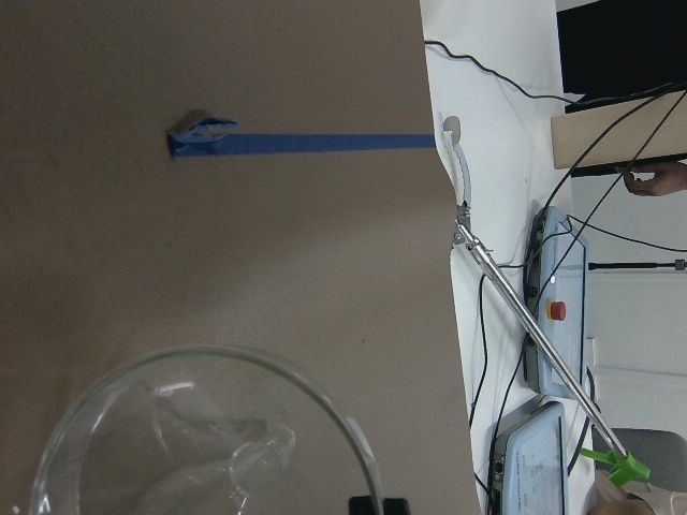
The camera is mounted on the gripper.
What is the depth value of pixel column 282, row 243? [inches] Tell me briefly. 9.9 inches or so.
What is the depth value of pixel column 298, row 56? [inches] Tell me briefly. 10.4 inches or so.
What is the depth value of pixel column 307, row 224? [inches] Tell me briefly. 10.5 inches or so.
What is the depth value of pixel column 570, row 384? [inches] Tell me briefly. 28.8 inches or so.
What is the depth value of pixel column 177, row 149? [inches] Tell me briefly. 8.3 inches or so.
